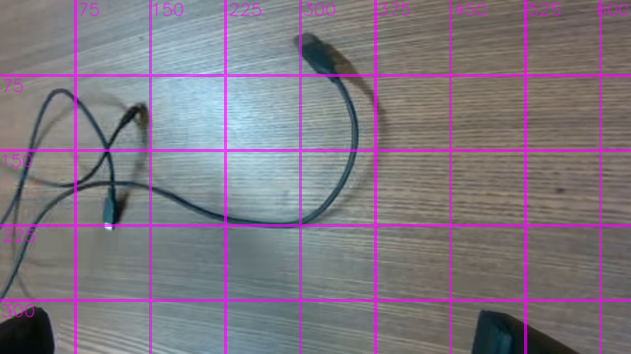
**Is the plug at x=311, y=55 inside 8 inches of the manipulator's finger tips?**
No.

